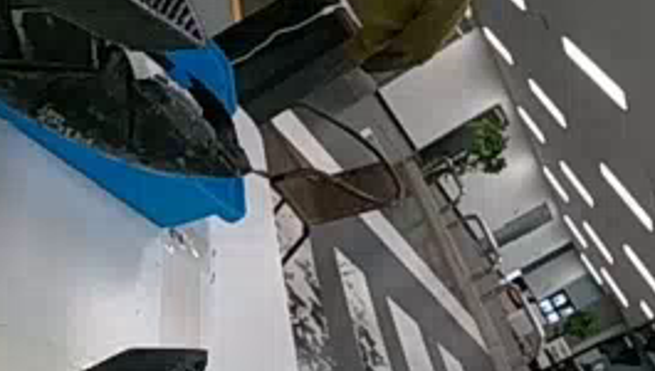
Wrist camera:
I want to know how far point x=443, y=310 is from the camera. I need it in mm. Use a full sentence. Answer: Looking through the camera, point x=443, y=310 is about 5488 millimetres away.
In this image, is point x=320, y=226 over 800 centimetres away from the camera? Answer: no
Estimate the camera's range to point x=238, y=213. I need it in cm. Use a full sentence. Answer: Point x=238, y=213 is at a depth of 52.3 centimetres.
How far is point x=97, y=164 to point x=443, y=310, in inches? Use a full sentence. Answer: From point x=97, y=164 to point x=443, y=310 it is 211.6 inches.
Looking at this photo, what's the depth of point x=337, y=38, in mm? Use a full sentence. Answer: The camera sees point x=337, y=38 at a depth of 1479 millimetres.
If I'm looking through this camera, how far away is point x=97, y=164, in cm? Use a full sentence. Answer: The z-distance from the camera to point x=97, y=164 is 47.2 centimetres.
